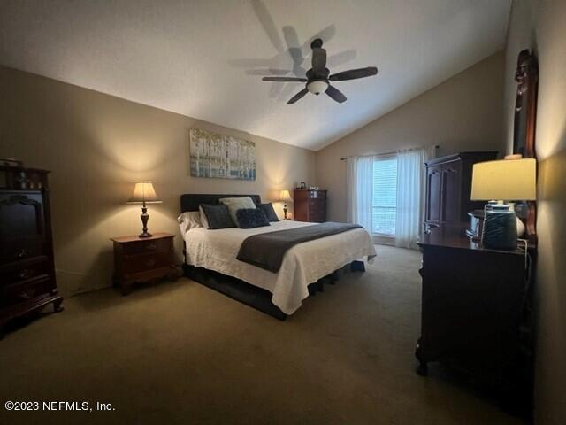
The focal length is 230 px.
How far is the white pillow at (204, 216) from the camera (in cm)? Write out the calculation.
Endpoints: (201, 204), (205, 228)
True span ≈ 34.9 cm
Span in pixels = √((205 − 201)² + (228 − 204)²) = 24 px
Depth = focal length × true span ÷ span in pixels = 230 × 34.9 ÷ 24 = 334.5 cm
